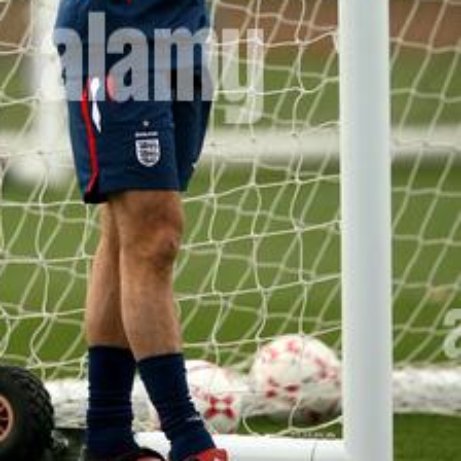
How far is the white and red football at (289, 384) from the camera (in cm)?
1283.6
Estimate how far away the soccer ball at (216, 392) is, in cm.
1235.9
